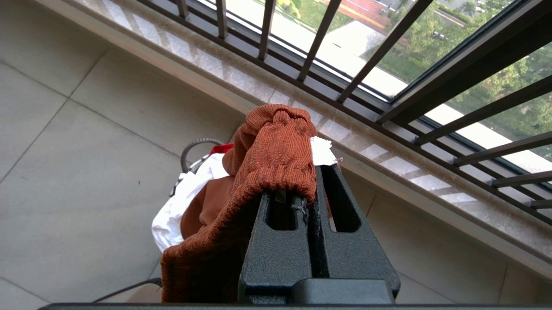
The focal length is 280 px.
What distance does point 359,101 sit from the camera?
639 mm

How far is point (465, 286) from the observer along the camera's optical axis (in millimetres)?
883

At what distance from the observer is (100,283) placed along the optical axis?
815 millimetres

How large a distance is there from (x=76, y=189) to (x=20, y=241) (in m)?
0.20

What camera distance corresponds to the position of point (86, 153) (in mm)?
845

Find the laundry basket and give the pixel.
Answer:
[196,146]

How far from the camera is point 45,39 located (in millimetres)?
865

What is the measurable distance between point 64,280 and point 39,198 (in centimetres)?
25.0

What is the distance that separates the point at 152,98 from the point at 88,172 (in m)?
0.29

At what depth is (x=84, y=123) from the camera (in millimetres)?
851

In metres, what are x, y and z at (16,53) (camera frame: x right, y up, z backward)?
(-0.780, 0.312, -0.857)

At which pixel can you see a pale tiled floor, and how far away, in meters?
(64, 141), 0.844 meters

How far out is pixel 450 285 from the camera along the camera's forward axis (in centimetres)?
88.1

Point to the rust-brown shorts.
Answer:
[267,155]

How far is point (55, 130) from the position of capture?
846mm

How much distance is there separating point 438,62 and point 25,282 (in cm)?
116.3

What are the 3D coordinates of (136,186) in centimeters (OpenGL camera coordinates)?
(-41.3, -9.2, -84.3)
